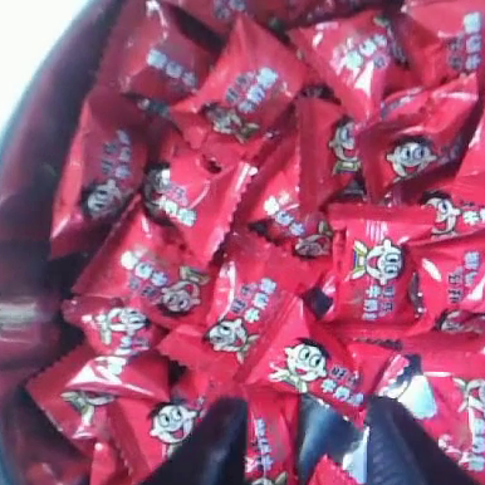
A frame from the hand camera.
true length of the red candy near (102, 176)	0.042 meters
